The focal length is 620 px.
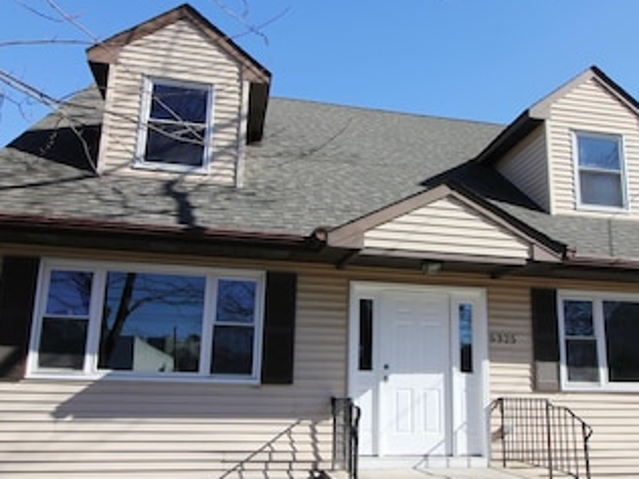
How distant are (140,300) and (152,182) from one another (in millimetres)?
1546

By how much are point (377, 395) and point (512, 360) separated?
187 cm

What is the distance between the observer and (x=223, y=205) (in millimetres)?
7678

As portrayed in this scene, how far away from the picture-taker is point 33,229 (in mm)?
6790

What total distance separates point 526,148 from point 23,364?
25.3 feet

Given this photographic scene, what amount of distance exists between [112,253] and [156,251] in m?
0.48

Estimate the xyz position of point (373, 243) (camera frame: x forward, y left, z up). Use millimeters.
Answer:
(6880, -612, -50)

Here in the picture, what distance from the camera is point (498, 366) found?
7787 millimetres

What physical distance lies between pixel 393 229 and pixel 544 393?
3.06 m

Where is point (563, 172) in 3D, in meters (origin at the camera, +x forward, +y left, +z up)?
(9.33, -3.76, 1.02)

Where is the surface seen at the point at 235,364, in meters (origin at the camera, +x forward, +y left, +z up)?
(7.32, 0.97, -1.48)

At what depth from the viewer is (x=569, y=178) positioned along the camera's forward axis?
367 inches

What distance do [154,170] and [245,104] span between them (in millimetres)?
1510

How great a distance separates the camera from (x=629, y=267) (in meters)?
7.77

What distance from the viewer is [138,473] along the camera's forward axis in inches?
270

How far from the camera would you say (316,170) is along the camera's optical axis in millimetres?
9185

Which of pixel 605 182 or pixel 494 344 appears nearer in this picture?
pixel 494 344

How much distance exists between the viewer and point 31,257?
23.2ft

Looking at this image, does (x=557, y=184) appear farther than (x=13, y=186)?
Yes

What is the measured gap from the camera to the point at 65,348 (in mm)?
7058

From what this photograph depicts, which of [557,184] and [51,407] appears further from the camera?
[557,184]
